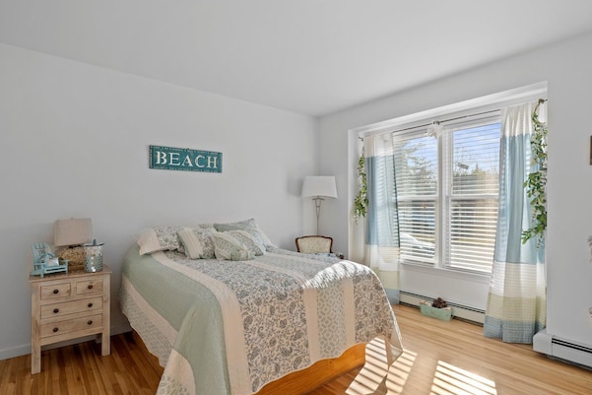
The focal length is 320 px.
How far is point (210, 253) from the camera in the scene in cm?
290

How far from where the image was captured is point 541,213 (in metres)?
2.82

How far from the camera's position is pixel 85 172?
2995 mm

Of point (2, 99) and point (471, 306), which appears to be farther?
point (471, 306)

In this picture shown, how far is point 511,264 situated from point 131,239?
12.0 ft

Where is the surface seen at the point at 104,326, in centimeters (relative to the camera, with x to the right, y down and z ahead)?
(-158, 106, 265)

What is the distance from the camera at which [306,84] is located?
11.7 ft

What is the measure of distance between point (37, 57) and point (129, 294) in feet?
7.24

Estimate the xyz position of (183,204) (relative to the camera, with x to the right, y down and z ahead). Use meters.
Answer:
(-1.25, 0.08, 3.60)

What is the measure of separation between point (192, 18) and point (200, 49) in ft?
1.55

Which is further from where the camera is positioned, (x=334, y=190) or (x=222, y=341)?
(x=334, y=190)

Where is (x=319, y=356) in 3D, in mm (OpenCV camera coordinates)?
(150, 1006, 2047)

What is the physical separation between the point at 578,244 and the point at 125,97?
4.23 metres

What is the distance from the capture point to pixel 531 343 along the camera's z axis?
291 cm

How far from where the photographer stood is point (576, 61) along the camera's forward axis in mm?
2585

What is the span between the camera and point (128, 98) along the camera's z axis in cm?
325

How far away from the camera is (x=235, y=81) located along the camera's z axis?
137 inches

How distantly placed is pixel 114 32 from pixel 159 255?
6.00 ft

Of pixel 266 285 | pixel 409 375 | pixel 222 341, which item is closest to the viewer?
pixel 222 341

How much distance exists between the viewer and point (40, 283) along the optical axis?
2378mm

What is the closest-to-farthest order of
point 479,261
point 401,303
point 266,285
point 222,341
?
1. point 222,341
2. point 266,285
3. point 479,261
4. point 401,303

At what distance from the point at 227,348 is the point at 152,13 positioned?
2.23m
